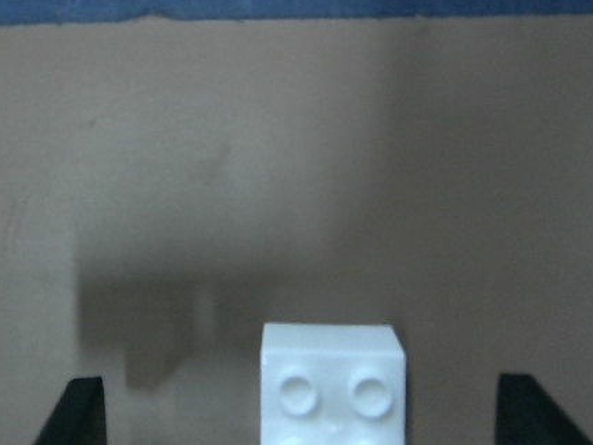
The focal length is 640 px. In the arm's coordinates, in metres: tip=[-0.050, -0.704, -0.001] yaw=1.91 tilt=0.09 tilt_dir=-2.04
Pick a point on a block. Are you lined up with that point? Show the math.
Block: pixel (331, 379)
Where the gripper would land: (304, 382)
Error right in the image ≈ 0.007 m
Error up in the image ≈ 0.007 m
Image right, in the arm's axes = (cos(yaw), sin(yaw)) = (cos(1.91), sin(1.91)) = (-0.333, 0.943)
Image up, in the arm's axes = (-sin(yaw), cos(yaw)) = (-0.943, -0.333)
Move = error right × image right + error up × image up = 0.007 × (-0.333, 0.943) + 0.007 × (-0.943, -0.333) = (-0.009, 0.004) m
Goal = tip + move = (-0.050, -0.704) + (-0.009, 0.004) = (-0.059, -0.700) m
Distance to move = √((-0.009)² + 0.004²) = 0.010 m
Lined up (within 0.02 m)? 0.010 < 0.02, so yes
